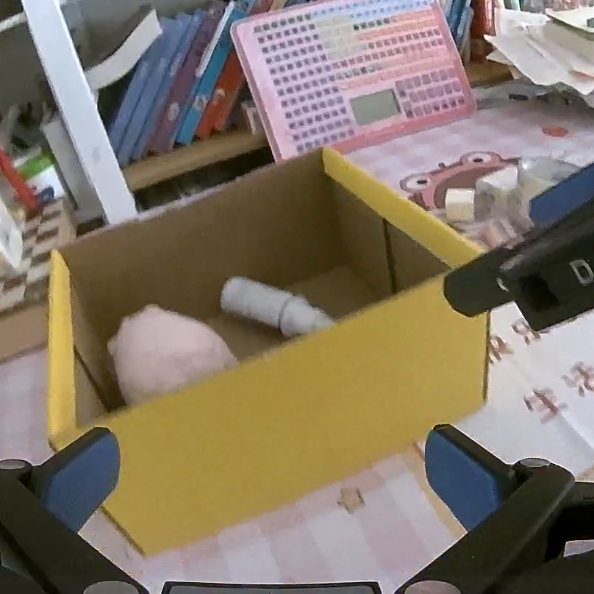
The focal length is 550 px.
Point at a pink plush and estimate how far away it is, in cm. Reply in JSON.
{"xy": [159, 350], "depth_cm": 35.6}
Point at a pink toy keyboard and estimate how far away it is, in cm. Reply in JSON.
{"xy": [355, 70], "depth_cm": 70.8}
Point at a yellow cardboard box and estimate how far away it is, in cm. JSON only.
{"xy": [310, 409], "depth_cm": 28.2}
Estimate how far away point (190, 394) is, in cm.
25.1
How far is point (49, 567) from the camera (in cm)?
6.4
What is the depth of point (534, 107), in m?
0.735
